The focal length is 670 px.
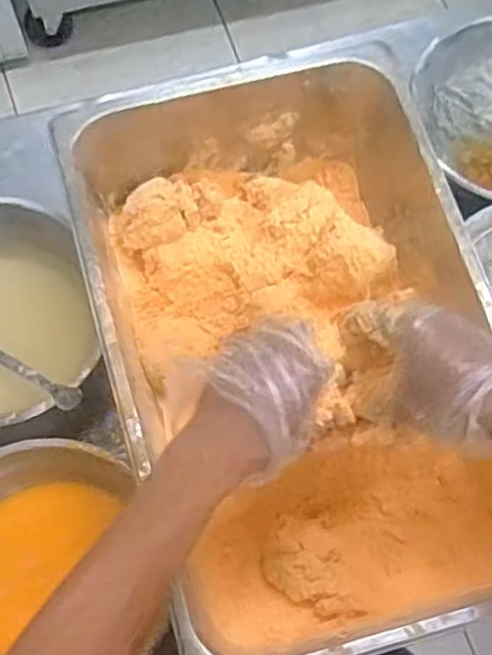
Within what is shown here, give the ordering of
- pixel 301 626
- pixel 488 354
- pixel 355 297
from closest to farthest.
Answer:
pixel 488 354 < pixel 301 626 < pixel 355 297

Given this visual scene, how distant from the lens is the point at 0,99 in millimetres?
2084

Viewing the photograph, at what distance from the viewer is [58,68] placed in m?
2.15

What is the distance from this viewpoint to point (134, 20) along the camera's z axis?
212.0 cm

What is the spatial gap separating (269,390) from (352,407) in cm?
9.9

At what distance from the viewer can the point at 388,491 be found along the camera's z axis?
2.073 ft

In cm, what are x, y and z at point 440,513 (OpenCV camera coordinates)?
(19.0, 18.2, 62.6)

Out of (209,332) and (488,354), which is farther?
(209,332)

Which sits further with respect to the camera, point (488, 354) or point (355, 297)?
point (355, 297)

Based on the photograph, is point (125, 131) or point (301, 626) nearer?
point (301, 626)

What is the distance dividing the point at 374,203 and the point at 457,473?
31.4 centimetres

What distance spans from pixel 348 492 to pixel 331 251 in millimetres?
232

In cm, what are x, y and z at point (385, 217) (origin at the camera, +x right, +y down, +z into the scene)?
(15.1, -11.0, 76.1)

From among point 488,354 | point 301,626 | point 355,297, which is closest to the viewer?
point 488,354

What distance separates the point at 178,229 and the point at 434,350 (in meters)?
0.35

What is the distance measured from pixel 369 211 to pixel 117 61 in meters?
1.62

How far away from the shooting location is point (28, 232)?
69.6 centimetres

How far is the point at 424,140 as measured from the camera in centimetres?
66.0

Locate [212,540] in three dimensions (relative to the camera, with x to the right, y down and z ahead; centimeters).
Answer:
(-3.2, 20.4, 60.9)

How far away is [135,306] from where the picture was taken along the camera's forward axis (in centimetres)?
73.5

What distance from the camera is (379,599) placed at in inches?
23.01

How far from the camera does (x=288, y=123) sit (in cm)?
74.3

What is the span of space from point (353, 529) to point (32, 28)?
1.87m
